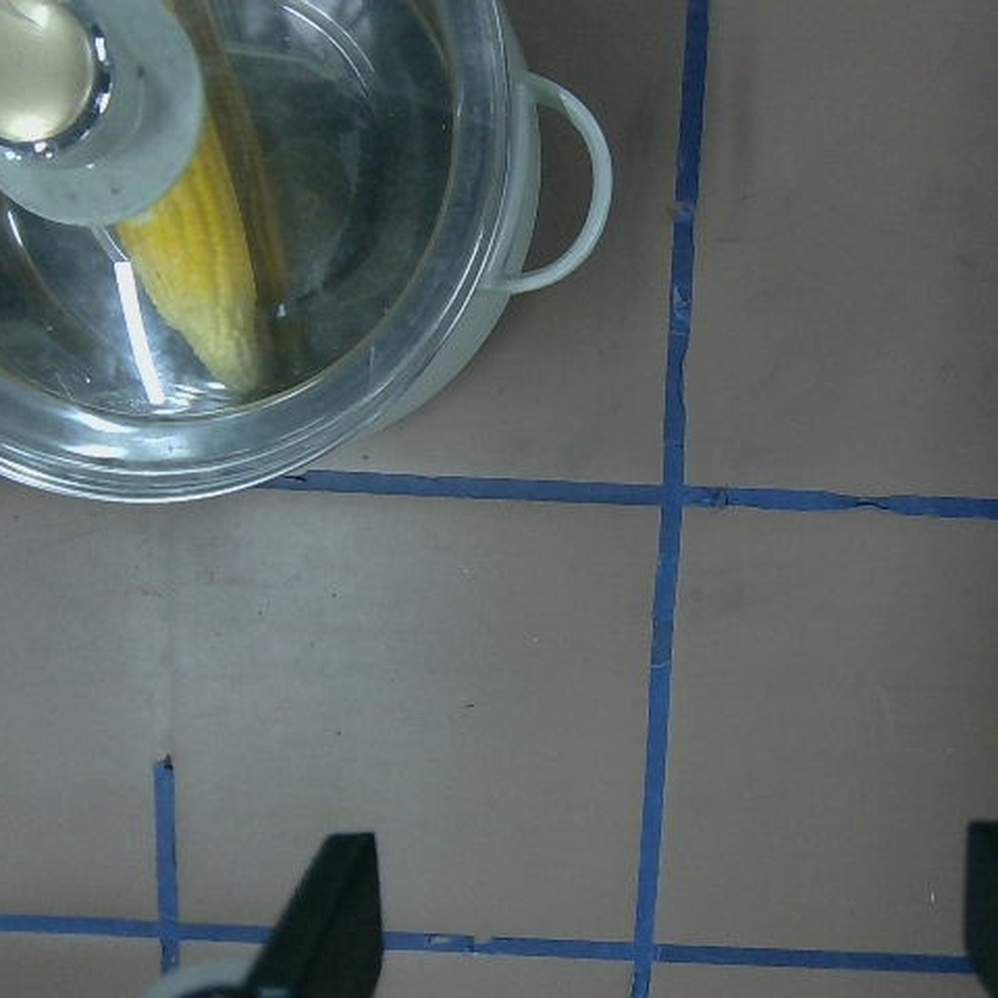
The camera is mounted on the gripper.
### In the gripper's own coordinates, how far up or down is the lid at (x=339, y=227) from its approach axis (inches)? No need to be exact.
6 in up.

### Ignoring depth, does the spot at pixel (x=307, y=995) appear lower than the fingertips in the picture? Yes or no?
Yes.

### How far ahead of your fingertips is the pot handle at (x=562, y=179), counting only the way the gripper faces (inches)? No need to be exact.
12 in.

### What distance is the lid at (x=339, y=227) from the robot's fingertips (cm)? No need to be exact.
32 cm.

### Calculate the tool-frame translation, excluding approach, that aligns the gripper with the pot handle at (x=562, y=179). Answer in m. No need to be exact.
0.03 m left, 0.17 m up.

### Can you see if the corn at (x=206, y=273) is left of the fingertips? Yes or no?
Yes.

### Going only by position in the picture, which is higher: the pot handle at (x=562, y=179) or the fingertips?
The pot handle at (x=562, y=179).

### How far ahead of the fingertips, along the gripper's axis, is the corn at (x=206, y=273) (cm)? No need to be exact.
20 cm.

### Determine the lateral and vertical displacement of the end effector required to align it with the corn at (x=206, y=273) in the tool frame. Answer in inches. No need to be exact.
6 in left, 5 in up.

